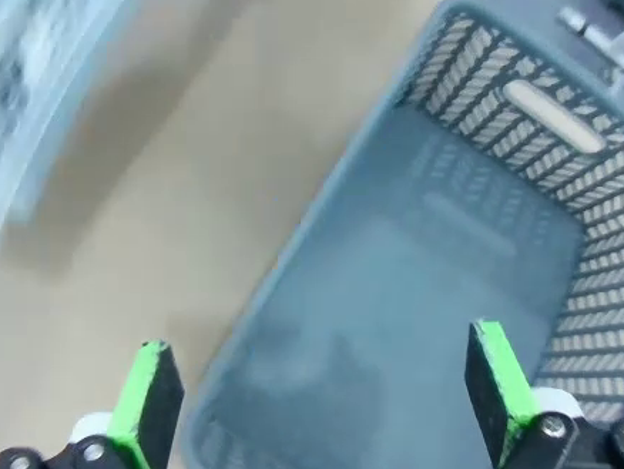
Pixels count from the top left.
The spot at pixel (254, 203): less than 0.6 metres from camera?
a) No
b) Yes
b
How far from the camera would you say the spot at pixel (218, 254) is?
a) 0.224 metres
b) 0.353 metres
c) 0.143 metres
b
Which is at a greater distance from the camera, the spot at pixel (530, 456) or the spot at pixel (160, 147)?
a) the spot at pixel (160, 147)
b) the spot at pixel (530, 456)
a
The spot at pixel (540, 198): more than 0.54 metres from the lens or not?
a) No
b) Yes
a
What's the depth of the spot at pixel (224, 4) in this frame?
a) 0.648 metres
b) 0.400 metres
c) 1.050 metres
b
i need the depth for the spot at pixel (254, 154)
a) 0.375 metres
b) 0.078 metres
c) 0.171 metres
a
